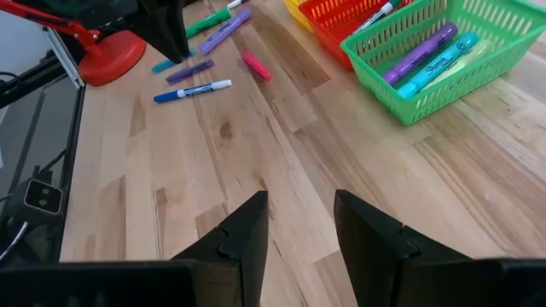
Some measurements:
What is the distance between the camera and the spot at pixel (214, 128), in inches?
=> Relative to the camera, the spot at pixel (214, 128) sits at a depth of 14.8 in.
Check if the spot at pixel (222, 122) is closer to camera than the spot at pixel (486, 141).
=> nope
How much depth separates the spot at pixel (479, 249) from the spot at pixel (259, 66), in inches?
=> The spot at pixel (259, 66) is farther from the camera than the spot at pixel (479, 249) by 7.9 in.
depth from camera for the spot at pixel (236, 94)
(Unit: inches)
=> The distance from the camera to the spot at pixel (236, 94) is 15.8 in.
How far off is the spot at pixel (129, 131) from whoever took this picture, in inches?
=> The camera's distance to the spot at pixel (129, 131) comes out to 17.1 in.
